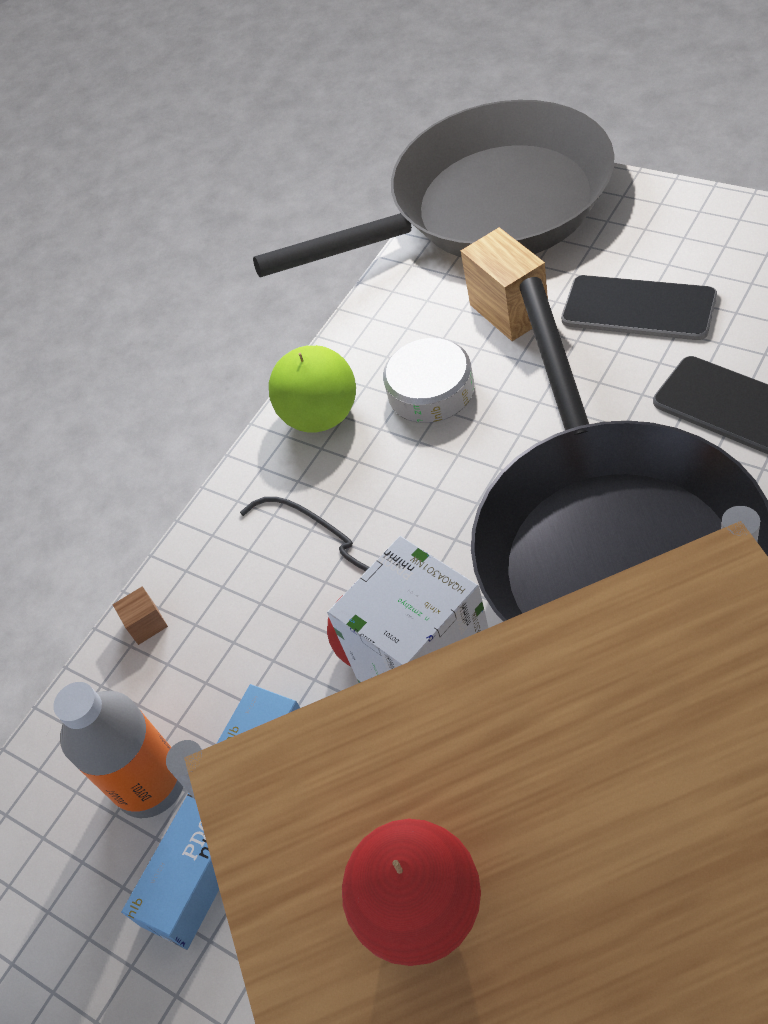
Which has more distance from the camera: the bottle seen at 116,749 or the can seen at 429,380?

The can.

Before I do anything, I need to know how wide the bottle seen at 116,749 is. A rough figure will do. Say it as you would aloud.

Two inches.

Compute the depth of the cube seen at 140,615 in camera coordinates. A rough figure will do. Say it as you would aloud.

Thirty-seven inches.

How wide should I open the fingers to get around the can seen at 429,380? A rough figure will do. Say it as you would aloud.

Three inches.

